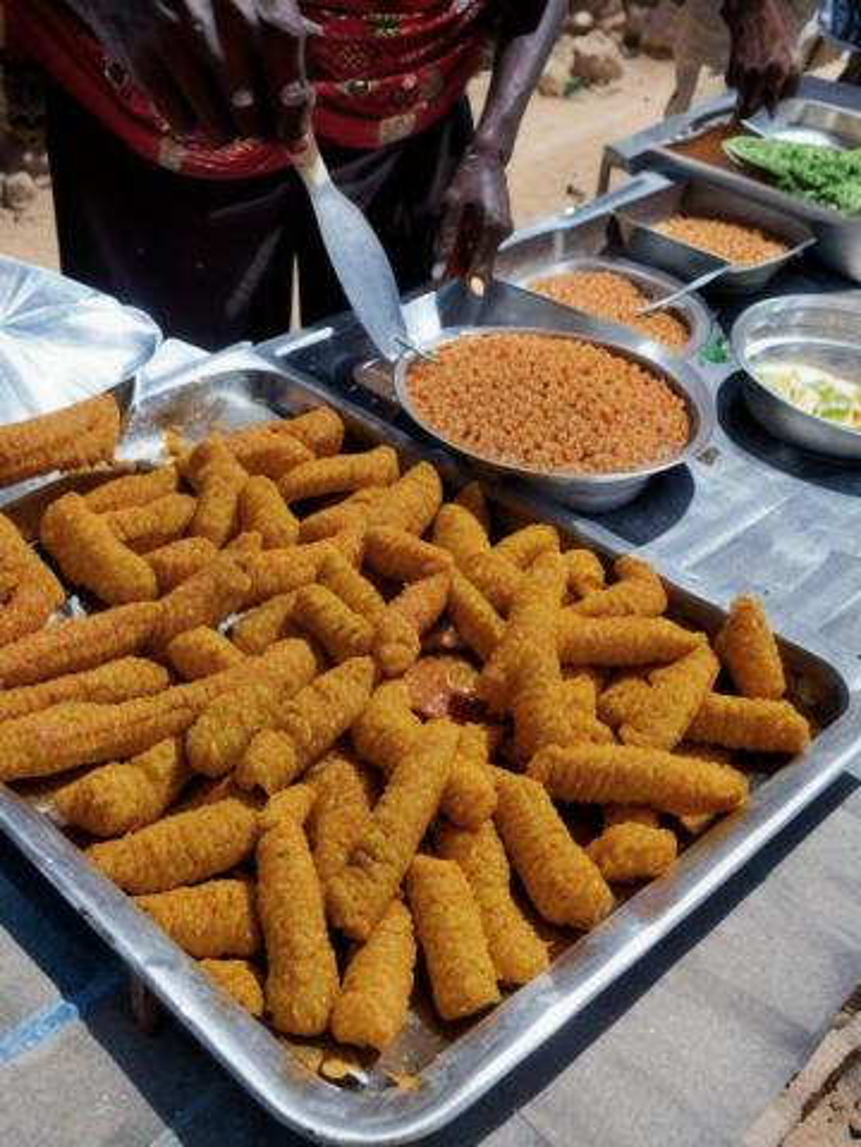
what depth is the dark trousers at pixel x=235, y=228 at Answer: 157.8 cm
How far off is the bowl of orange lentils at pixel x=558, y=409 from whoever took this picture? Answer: 135.4 cm
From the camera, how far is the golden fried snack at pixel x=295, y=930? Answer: 99.2 cm
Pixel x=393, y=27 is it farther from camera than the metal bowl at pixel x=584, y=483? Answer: yes
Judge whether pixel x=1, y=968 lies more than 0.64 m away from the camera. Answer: yes
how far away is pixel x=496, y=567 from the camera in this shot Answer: 120.9 cm
